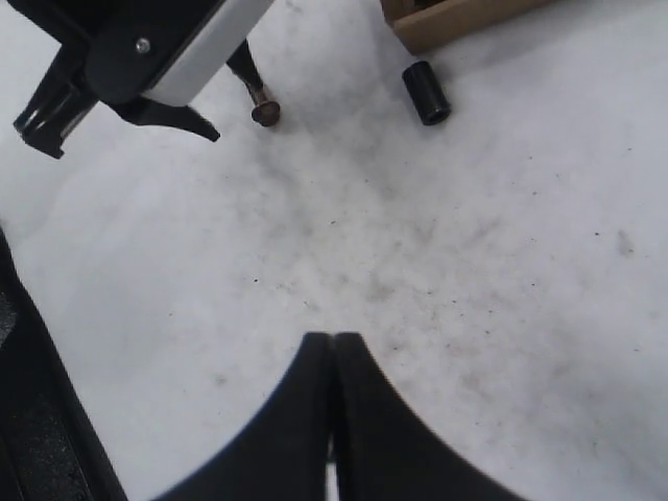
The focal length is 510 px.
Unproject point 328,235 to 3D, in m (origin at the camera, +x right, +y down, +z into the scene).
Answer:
(-0.005, 0.005, 0.332)

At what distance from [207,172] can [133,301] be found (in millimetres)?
117

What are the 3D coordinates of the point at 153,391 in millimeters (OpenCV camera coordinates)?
(-134, 121, 379)

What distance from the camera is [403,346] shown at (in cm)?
30.4

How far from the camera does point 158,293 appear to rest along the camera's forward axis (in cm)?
38.7

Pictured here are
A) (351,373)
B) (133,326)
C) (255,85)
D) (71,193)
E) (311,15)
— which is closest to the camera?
(351,373)

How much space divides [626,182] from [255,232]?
0.23 meters

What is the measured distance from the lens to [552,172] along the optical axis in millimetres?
279

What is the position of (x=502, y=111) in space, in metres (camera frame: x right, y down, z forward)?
(0.096, -0.067, 0.293)

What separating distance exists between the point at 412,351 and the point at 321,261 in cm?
8.1

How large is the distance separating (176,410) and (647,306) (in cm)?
30.6

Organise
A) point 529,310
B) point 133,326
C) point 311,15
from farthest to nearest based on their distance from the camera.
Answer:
1. point 133,326
2. point 311,15
3. point 529,310

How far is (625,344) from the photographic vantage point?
257mm

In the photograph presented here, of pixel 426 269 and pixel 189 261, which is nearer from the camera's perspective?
pixel 426 269

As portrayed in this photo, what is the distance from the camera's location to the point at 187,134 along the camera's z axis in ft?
1.28

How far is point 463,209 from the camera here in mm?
297

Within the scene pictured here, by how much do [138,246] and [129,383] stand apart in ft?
0.34

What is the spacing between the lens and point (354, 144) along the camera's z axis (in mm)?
331

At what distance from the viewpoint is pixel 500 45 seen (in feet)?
0.98

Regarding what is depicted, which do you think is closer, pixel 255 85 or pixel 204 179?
pixel 255 85

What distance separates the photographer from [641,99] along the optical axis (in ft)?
0.87

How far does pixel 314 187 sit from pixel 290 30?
115 millimetres
